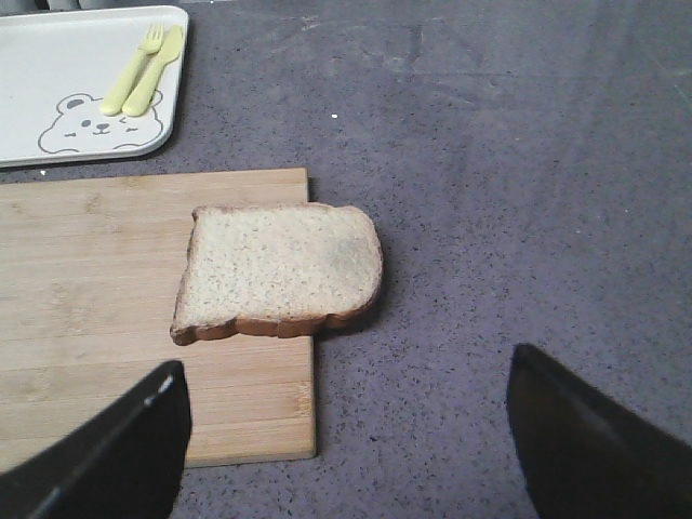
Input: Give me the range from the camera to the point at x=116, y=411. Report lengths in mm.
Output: It's about 91 mm away.
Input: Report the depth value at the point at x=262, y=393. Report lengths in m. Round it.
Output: Depth: 0.33 m.
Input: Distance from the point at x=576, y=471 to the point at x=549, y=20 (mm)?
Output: 658 mm
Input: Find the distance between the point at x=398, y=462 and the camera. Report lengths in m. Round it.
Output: Looks like 0.31 m.
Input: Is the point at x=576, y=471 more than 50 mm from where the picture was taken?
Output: yes
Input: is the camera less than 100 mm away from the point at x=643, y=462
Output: yes
